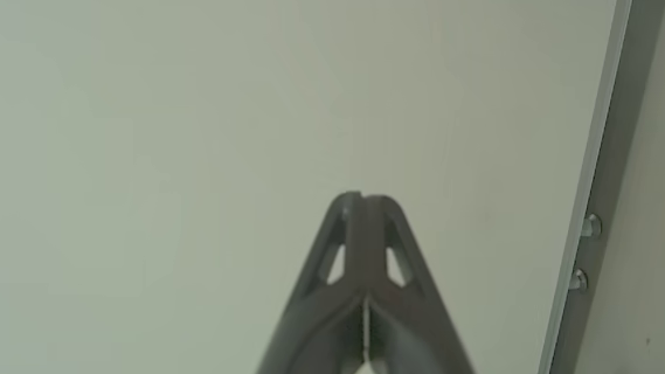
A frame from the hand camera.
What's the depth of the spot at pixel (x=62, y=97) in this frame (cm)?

71.6 cm

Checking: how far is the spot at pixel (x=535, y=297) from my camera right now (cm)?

93.5 cm

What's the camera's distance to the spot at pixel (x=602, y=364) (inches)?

36.8 in

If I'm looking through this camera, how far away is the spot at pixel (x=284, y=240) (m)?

0.836 m

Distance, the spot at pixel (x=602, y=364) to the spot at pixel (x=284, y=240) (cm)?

57.2 cm

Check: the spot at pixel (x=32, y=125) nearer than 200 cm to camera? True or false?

true

